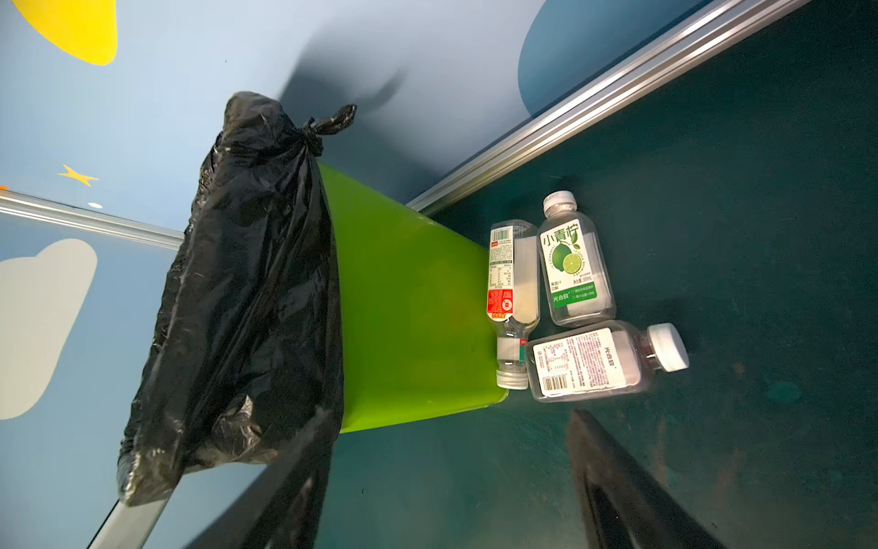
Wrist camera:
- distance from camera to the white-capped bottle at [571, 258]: 0.367 m
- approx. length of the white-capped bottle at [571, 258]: 0.160 m
